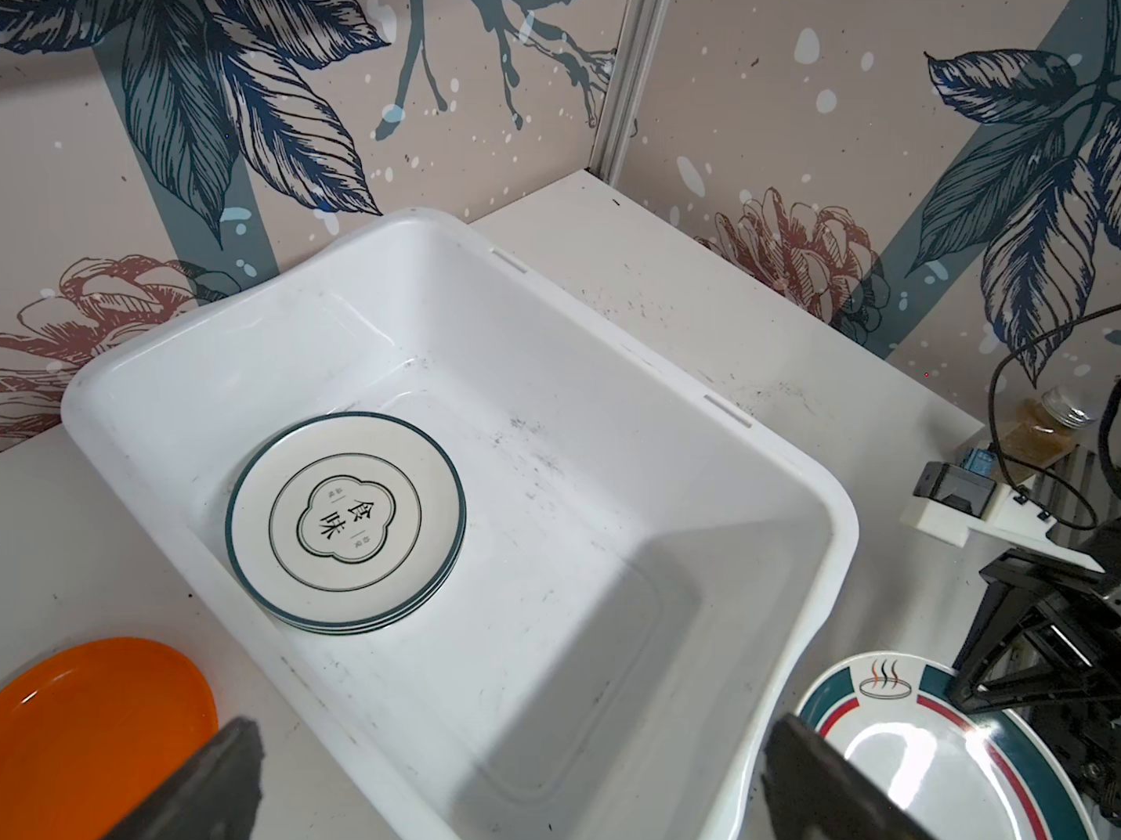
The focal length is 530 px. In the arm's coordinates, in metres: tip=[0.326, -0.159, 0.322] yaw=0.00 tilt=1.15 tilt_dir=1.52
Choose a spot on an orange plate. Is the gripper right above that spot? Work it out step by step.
Orange plate: pixel (94, 727)
Where the gripper would land: (461, 832)
Gap right in the image ≈ -0.230 m
Gap up in the image ≈ 0.061 m
Image right, in the arm's axes = (cos(yaw), sin(yaw)) = (cos(0.00), sin(0.00)) = (1.000, 0.000)
Image up, in the arm's axes = (-sin(yaw), cos(yaw)) = (0.000, 1.000)
Move = gap right × image right + gap up × image up = -0.230 × (1.000, 0.000) + 0.061 × (0.000, 1.000) = (-0.230, 0.061) m
Target = tip + move = (0.326, -0.159) + (-0.230, 0.061) = (0.096, -0.098) m
Distance to move = √((-0.230)² + 0.061²) = 0.238 m
Lined up (within 0.02 m)? 0.238 ≥ 0.02, so no
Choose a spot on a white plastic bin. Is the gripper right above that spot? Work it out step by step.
White plastic bin: pixel (543, 724)
Where the gripper would land: (461, 832)
Gap right in the image ≈ 0.062 m
Gap up in the image ≈ 0.071 m
Image right, in the arm's axes = (cos(yaw), sin(yaw)) = (cos(0.00), sin(0.00)) = (1.000, 0.000)
Image up, in the arm's axes = (-sin(yaw), cos(yaw)) = (0.000, 1.000)
Move = gap right × image right + gap up × image up = 0.062 × (1.000, 0.000) + 0.071 × (0.000, 1.000) = (0.062, 0.071) m
Target = tip + move = (0.326, -0.159) + (0.062, 0.071) = (0.388, -0.088) m
Distance to move = √(0.062² + 0.071²) = 0.094 m
Lined up (within 0.02 m)? 0.094 ≥ 0.02, so no
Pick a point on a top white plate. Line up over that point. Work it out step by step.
Top white plate: pixel (345, 512)
Where the gripper would land: (461, 832)
Gap right in the image ≈ -0.101 m
Gap up in the image ≈ 0.213 m
Image right, in the arm's axes = (cos(yaw), sin(yaw)) = (cos(0.00), sin(0.00)) = (1.000, 0.000)
Image up, in the arm's axes = (-sin(yaw), cos(yaw)) = (0.000, 1.000)
Move = gap right × image right + gap up × image up = -0.101 × (1.000, 0.000) + 0.213 × (0.000, 1.000) = (-0.101, 0.213) m
Target = tip + move = (0.326, -0.159) + (-0.101, 0.213) = (0.225, 0.054) m
Distance to move = √((-0.101)² + 0.213²) = 0.236 m
Already lined up (within 0.02 m)? 0.236 ≥ 0.02, so no
